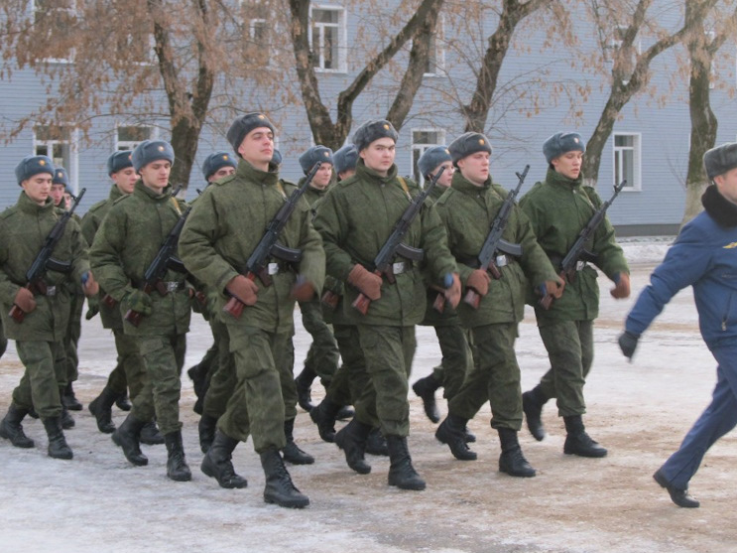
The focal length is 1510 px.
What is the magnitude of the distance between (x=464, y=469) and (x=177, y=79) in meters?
14.4

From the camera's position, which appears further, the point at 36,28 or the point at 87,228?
the point at 36,28

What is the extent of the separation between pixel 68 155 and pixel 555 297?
23.9 meters

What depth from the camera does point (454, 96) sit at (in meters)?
25.1

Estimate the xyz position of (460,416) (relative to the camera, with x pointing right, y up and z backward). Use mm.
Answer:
(520, -788, -8501)

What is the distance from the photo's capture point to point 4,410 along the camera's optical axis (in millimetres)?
10765

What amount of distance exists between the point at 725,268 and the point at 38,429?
5.12 m

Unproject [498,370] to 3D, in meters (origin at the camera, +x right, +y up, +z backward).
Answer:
(0.69, -0.50, -8.05)

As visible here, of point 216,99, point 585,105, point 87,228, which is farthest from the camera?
point 585,105

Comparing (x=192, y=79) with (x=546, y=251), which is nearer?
(x=546, y=251)

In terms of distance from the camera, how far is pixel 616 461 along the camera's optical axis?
27.0 ft

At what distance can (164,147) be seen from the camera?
27.5 ft

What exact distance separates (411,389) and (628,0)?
13.0 meters

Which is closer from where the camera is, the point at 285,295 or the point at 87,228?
the point at 285,295

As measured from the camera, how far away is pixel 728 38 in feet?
90.4

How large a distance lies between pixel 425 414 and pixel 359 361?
1.52 m

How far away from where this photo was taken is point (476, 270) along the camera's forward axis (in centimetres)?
810

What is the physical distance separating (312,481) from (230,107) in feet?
53.9

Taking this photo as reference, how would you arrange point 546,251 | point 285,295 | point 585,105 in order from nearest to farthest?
point 285,295 < point 546,251 < point 585,105

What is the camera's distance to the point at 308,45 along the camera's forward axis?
72.1 feet

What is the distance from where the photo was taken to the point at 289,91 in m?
22.9

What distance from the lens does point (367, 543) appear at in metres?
6.34

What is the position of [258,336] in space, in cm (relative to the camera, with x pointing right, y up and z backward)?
(-54, -29, -735)
